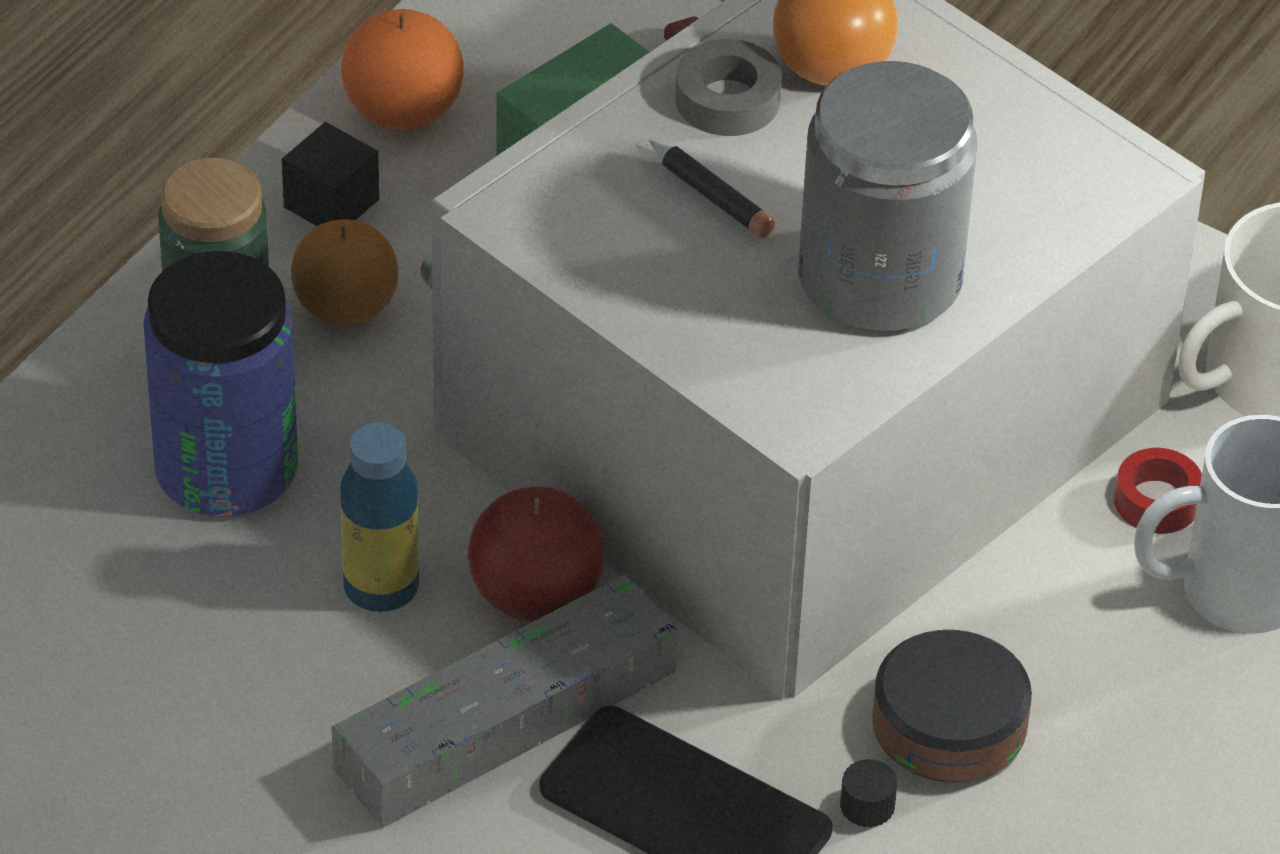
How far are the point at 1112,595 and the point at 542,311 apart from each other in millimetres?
366

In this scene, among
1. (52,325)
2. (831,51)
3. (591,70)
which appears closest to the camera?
(831,51)

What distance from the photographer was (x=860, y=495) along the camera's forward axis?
2527mm

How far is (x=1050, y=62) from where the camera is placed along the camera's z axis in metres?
4.065

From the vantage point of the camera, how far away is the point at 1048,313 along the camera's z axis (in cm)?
257.6

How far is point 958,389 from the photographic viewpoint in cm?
254.5

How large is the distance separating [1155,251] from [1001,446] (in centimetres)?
13.9

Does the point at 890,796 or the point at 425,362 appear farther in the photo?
the point at 425,362

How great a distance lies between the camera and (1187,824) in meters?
2.552

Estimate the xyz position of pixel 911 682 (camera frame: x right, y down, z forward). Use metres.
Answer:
(0.147, 0.138, 2.569)

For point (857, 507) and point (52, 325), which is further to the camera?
point (52, 325)

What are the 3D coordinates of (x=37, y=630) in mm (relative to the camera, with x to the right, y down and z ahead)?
(-333, 113, 2625)

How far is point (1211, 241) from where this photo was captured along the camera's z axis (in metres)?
2.853

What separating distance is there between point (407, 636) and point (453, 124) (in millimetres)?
410

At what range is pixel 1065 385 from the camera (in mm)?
2644

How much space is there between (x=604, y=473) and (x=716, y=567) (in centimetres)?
8.6

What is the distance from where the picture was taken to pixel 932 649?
2585 millimetres
